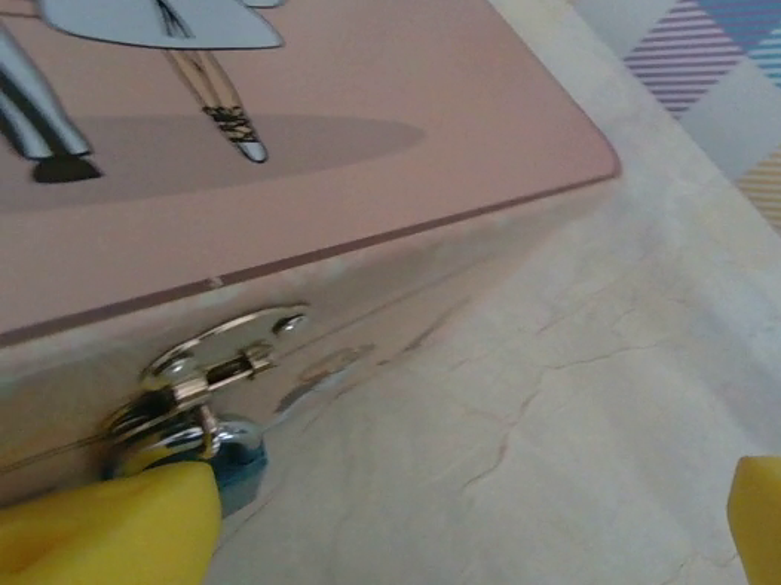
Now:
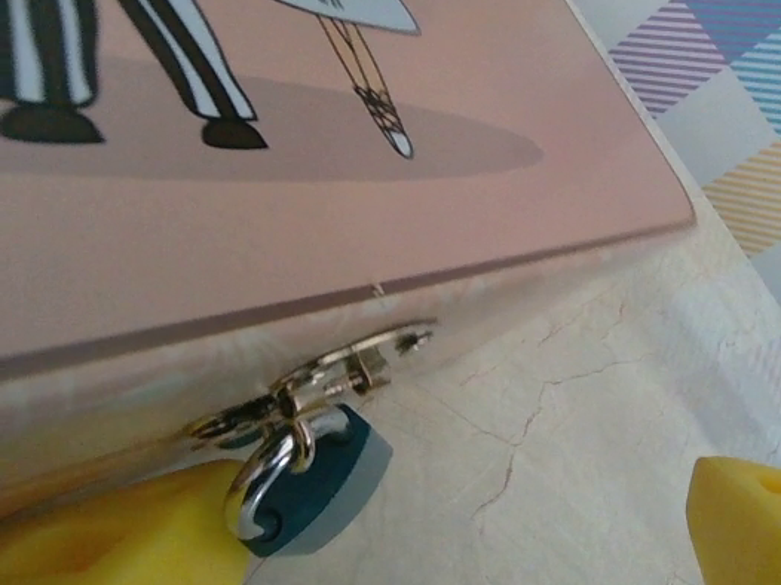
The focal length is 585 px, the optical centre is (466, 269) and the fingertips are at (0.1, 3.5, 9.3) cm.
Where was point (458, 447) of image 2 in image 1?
[446, 425]
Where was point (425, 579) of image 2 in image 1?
[410, 543]
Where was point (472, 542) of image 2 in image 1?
[462, 512]
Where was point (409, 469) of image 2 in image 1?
[394, 444]
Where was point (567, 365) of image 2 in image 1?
[570, 351]
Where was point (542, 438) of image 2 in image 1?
[541, 419]
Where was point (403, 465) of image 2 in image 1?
[388, 439]
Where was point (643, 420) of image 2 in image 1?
[660, 403]
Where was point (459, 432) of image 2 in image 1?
[448, 412]
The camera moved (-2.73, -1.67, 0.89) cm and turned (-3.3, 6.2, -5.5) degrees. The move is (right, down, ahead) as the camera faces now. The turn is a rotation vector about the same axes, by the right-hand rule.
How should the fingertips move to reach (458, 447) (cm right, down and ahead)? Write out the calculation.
Match in image 1: (446, 425)
Lens distortion: small
Corrected for the turn = (446, 425) rotated by (3.3, -6.2, 5.5) degrees = (370, 385)
Parallax in x = 370 − 458 = -88 px
Pixels from centre = 370 − 466 = -96 px
Depth = (focal length × move right − pixels from centre × move ahead) / parallax = (585 × (-2.73) − (-96) × 0.89) / (-88) = (-1597.05 − (-85.44)) / (-88) = -1511.61 / (-88) = 17.2 cm
Right of the camera = (x − centre x) × depth / focal length = (458 − 466) × 17.2 / 585 = -0.2 cm
Down from the camera = (y − centre y) × depth / focal length = (447 − 269) × 17.2 / 585 = 5.2 cm
From the fingertips = (right, down, depth) − fingertips = (-0.2, 5.2, 17.2) − (0.1, 3.5, 9.3) = (-0.3, 1.7, 7.9) cm
Would closing now pinch that exact spot? no
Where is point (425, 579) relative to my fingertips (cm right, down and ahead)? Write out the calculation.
Match in image 1: (410, 543)
Lens distortion: small
Corrected for the turn = (410, 543) rotated by (3.3, -6.2, 5.5) degrees = (323, 498)
Parallax in x = 323 − 425 = -102 px
Pixels from centre = 323 − 466 = -143 px
Depth = (focal length × move right − pixels from centre × move ahead) / parallax = (585 × (-2.73) − (-143) × 0.89) / (-102) = (-1597.05 − (-127.27)) / (-102) = -1469.78 / (-102) = 14.4 cm
Right of the camera = (x − centre x) × depth / focal length = (425 − 466) × 14.4 / 585 = -1.0 cm
Down from the camera = (y − centre y) × depth / focal length = (579 − 269) × 14.4 / 585 = 7.6 cm
From the fingertips = (right, down, depth) − fingertips = (-1.0, 7.6, 14.4) − (0.1, 3.5, 9.3) = (-1.1, 4.1, 5.1) cm
Would closing now pinch that exact spot? no
